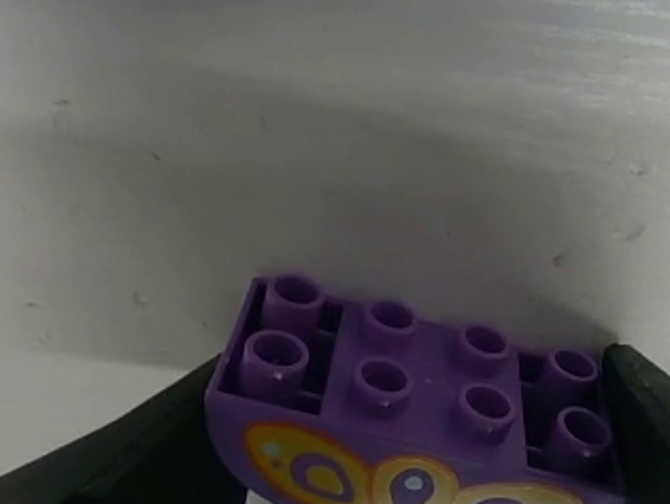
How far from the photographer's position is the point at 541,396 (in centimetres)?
13.7

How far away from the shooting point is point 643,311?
0.140m

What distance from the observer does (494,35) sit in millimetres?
120

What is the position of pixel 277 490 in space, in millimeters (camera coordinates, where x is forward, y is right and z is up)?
(126, -8, -35)

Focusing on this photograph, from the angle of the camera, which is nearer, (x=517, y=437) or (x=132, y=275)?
(x=517, y=437)

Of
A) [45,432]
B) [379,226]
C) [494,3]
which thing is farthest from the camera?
[45,432]

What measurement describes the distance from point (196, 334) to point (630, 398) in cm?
7.7

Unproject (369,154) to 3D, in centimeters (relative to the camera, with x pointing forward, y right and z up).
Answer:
(13.3, 0.6, 1.5)

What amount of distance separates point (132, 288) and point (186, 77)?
4.0 centimetres

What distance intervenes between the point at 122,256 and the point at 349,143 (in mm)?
45

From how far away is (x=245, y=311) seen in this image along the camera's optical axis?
0.453 ft

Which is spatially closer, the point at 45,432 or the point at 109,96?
the point at 109,96

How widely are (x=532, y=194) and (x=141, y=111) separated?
6.2 centimetres

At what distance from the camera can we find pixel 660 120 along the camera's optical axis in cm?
12.3

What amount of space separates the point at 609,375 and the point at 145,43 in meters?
0.089

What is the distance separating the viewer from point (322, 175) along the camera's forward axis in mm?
136

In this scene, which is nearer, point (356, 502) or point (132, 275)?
point (356, 502)

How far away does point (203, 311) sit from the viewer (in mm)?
152

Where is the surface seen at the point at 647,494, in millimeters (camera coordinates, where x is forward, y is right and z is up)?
(108, 42, -33)

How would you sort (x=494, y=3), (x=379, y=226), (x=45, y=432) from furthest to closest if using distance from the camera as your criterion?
(x=45, y=432)
(x=379, y=226)
(x=494, y=3)

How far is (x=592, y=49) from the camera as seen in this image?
119 mm

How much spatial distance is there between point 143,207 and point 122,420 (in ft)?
0.138

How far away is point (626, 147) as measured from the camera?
12.6 cm
